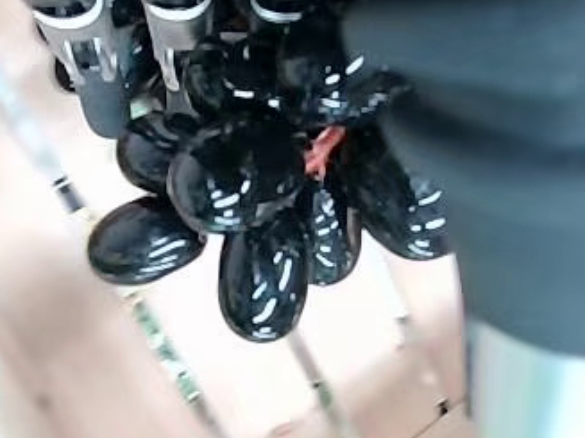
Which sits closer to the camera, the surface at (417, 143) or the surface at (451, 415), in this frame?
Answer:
the surface at (417, 143)
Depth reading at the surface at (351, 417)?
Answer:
approx. 38.4 centimetres
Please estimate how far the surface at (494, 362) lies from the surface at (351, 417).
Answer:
approx. 33.4 centimetres
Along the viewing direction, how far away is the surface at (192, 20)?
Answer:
approx. 12.5 centimetres
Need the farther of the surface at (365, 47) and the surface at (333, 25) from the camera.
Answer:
the surface at (333, 25)
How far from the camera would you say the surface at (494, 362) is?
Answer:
approx. 7.3 centimetres
